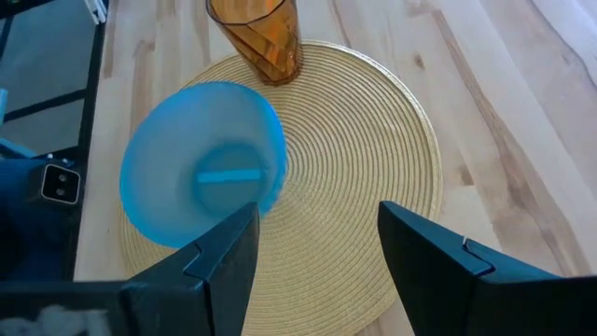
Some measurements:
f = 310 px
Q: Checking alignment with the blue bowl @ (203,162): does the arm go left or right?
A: Left!
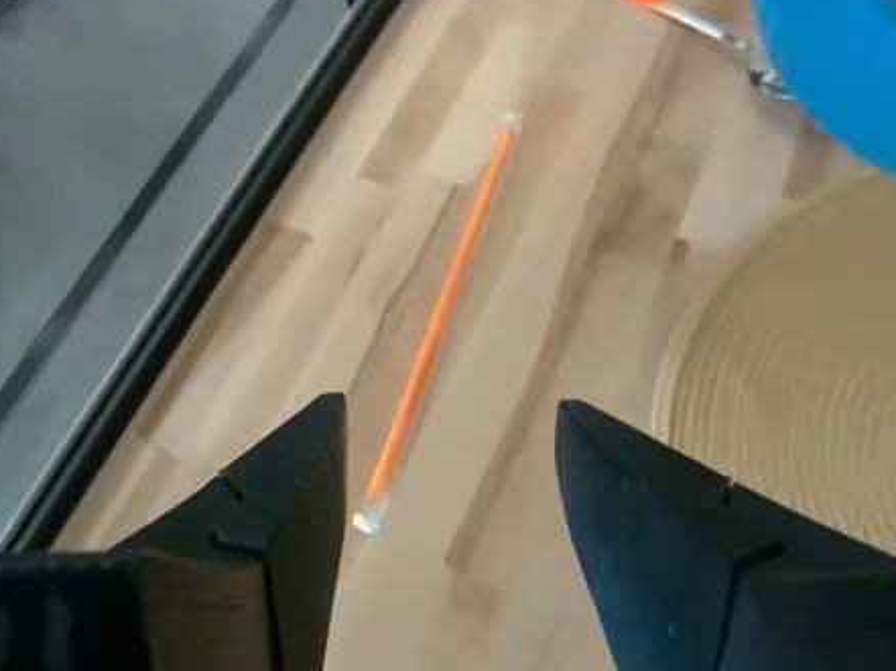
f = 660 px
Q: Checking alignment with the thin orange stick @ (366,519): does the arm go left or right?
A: Left!
